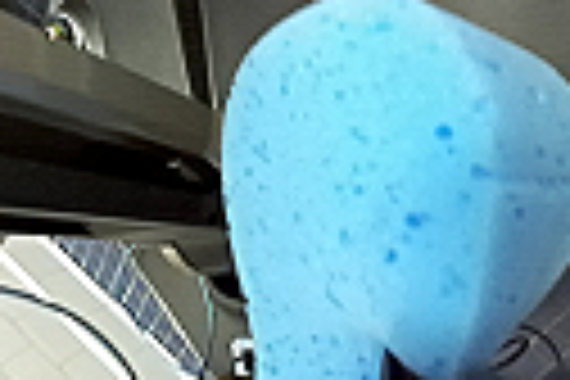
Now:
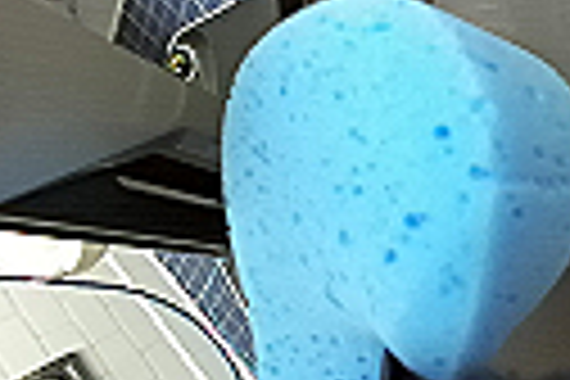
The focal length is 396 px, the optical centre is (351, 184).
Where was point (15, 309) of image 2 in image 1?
out of view
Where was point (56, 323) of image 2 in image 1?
out of view
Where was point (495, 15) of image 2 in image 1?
out of view
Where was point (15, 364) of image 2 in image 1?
out of view
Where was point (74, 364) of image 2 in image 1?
out of view
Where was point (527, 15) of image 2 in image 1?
out of view
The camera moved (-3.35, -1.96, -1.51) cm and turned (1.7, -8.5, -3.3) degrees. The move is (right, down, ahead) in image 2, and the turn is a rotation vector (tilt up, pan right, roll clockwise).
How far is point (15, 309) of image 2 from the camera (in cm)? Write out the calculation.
Match in image 1: out of view, so can't triangulate
Depth by eye ≈ 92.7 cm
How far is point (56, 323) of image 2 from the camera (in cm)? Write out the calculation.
Match in image 1: out of view, so can't triangulate
Depth by eye ≈ 95.3 cm
